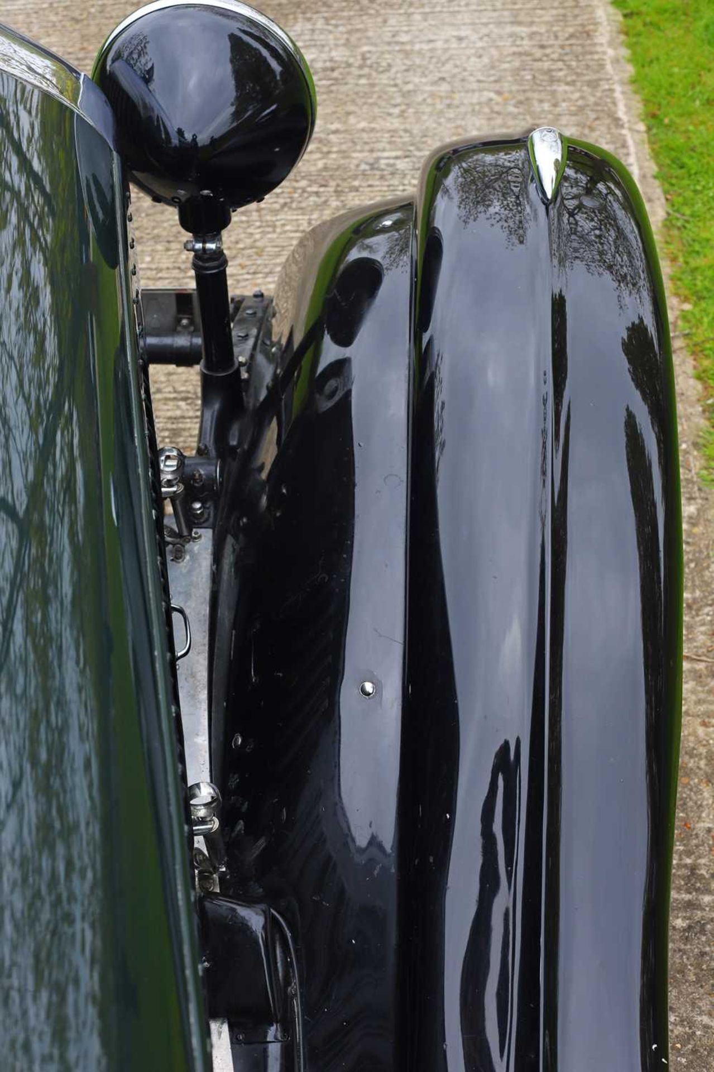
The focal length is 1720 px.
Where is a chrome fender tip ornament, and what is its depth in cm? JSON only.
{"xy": [548, 160], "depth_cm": 169.3}
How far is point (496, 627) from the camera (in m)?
1.409
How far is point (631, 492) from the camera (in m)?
1.489
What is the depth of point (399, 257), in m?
1.707
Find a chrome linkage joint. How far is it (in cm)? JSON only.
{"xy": [208, 821], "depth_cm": 136.4}
